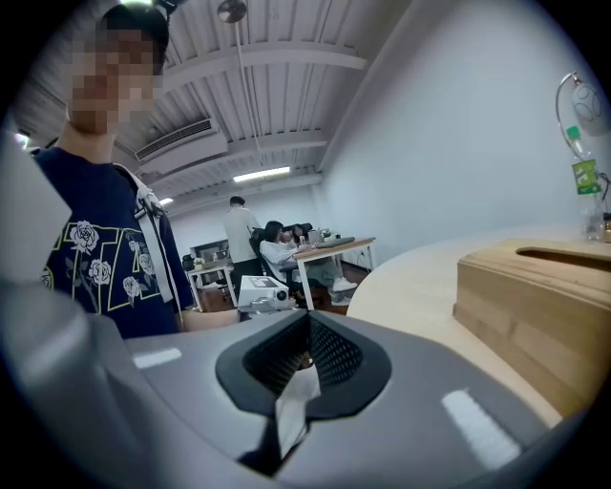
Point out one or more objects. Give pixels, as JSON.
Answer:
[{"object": "box", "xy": [539, 306]}]

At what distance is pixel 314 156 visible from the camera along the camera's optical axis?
11.525 feet

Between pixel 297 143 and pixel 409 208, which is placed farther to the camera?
pixel 297 143

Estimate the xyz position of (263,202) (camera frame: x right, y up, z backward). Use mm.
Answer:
(-1303, 1143, -4013)

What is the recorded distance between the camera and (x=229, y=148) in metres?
2.290

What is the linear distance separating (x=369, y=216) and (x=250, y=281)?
2.260 metres

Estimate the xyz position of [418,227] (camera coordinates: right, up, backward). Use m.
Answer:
(1.204, 0.156, -1.335)

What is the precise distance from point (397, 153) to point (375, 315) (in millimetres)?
1789

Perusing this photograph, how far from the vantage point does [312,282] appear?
152.6cm

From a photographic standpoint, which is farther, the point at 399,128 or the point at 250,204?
the point at 250,204

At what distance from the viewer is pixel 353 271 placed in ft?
9.504

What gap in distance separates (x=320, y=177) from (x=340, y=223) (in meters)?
1.529

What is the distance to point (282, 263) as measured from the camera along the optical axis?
1.465m

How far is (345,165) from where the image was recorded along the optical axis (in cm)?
244.9

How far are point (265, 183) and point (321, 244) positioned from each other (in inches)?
122.63

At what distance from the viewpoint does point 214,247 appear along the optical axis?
13.335 feet

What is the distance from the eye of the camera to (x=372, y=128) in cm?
148.4

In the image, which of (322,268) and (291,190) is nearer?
(322,268)
